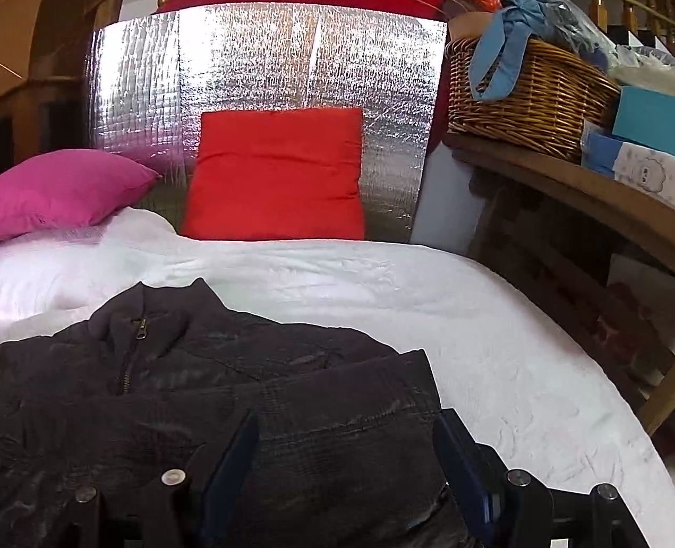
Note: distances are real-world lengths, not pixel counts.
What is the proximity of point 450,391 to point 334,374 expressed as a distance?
5.21 inches

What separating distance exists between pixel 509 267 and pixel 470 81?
2.006ft

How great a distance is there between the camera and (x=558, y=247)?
0.737m

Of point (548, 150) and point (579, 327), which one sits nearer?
point (548, 150)

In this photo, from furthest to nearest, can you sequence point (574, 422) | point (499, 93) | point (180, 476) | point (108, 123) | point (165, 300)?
point (108, 123), point (499, 93), point (165, 300), point (574, 422), point (180, 476)

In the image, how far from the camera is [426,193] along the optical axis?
940 millimetres

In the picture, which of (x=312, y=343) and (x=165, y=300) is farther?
(x=165, y=300)

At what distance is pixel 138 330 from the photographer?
12.03 inches

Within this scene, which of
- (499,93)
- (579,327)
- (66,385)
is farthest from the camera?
(579,327)

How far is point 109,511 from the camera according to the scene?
49 mm

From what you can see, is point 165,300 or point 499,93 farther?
point 499,93

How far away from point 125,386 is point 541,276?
928mm

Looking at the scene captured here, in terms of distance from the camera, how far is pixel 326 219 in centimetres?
69.4

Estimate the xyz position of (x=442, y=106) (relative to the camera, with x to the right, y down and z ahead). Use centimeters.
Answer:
(27.9, -46.8, 78.1)

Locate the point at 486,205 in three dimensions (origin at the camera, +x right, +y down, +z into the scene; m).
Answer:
(0.473, -0.232, 0.959)

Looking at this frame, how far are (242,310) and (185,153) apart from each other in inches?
25.11

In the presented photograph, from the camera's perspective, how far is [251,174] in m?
0.692

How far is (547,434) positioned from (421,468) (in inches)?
7.38

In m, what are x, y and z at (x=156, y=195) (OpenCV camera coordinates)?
(-0.515, -0.242, 0.821)

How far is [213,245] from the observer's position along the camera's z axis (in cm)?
55.4

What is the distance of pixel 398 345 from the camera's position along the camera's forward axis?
0.361 metres

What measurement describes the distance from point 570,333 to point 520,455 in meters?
0.529

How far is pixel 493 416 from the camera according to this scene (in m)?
0.280
